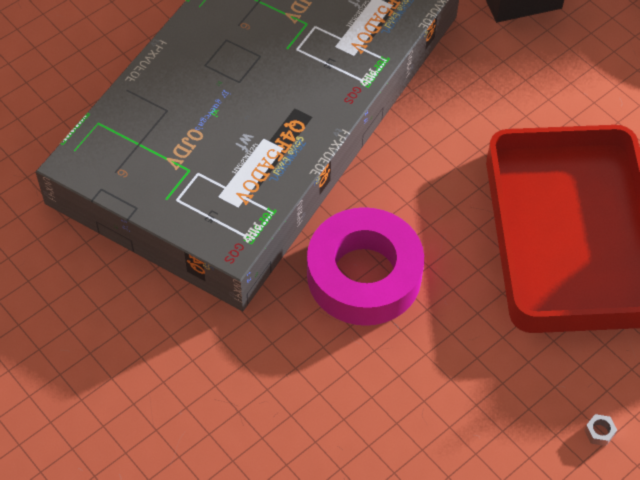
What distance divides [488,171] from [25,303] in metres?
0.26

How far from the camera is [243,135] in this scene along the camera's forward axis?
0.70m

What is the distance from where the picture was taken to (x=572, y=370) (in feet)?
2.20

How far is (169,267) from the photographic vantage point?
0.69 meters

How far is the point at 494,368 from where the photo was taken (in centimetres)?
67.0

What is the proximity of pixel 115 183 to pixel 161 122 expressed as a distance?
1.77 inches

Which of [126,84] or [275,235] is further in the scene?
[126,84]

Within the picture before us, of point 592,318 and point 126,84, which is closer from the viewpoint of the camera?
point 592,318

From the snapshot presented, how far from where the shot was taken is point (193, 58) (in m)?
0.73

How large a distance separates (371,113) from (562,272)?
13.4 cm

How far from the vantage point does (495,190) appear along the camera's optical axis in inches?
28.00

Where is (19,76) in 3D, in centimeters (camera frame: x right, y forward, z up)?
(-17.3, 76.5, 9.4)

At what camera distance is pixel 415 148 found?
74.2 centimetres

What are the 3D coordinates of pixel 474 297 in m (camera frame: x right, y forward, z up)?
(0.080, 0.692, -0.030)

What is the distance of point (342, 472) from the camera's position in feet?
2.10

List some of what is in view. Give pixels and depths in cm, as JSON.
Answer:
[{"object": "tray", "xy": [568, 226], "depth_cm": 71.2}, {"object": "nut", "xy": [595, 436], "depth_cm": 64.4}]

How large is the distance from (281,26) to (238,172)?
10.2 cm
